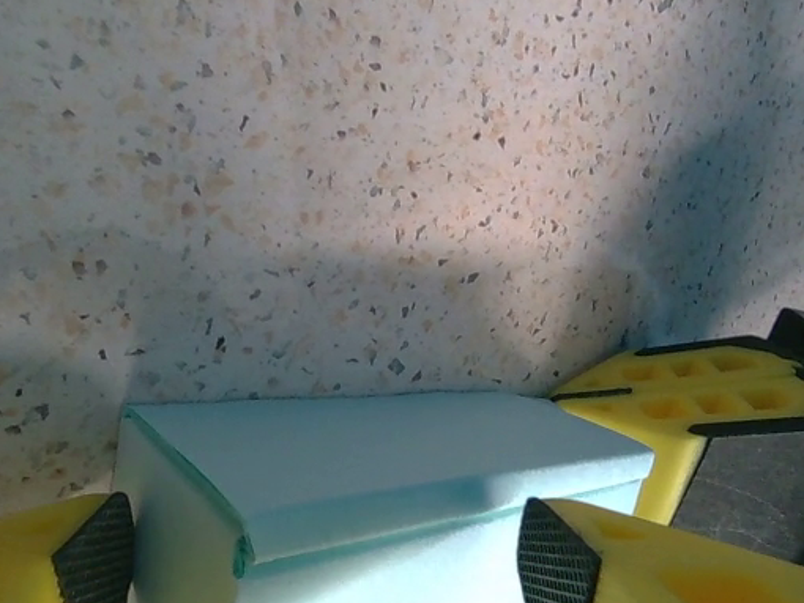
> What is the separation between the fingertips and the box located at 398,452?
Roughly 18 millimetres.
